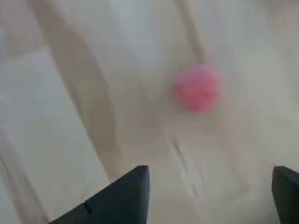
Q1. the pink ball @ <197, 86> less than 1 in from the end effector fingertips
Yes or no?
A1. no

